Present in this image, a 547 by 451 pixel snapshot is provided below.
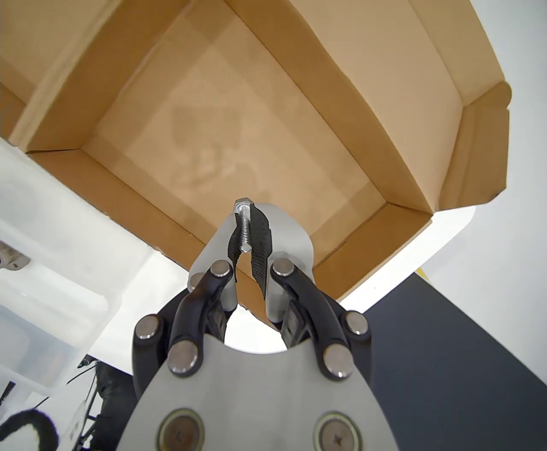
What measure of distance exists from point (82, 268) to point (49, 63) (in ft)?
0.763

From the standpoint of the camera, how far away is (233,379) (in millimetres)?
54

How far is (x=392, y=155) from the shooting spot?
18.3 cm

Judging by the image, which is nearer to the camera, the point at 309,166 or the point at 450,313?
the point at 309,166

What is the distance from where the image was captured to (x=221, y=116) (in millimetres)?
212

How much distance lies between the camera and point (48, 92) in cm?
13.7

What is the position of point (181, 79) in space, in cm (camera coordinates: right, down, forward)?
(-7.8, -13.7, 19.7)

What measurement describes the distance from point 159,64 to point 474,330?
1045 mm

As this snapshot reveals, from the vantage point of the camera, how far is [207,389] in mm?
52

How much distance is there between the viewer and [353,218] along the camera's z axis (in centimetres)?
26.5

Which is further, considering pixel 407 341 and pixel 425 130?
pixel 407 341

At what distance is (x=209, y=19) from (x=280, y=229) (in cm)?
21.5

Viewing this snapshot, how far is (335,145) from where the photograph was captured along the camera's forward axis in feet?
0.758

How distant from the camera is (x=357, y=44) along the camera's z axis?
0.156m

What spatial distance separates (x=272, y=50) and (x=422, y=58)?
0.594 feet

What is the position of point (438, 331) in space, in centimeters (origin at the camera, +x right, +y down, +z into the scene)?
(62.9, 39.9, 66.4)

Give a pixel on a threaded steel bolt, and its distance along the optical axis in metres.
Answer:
(245, 224), 0.128 metres
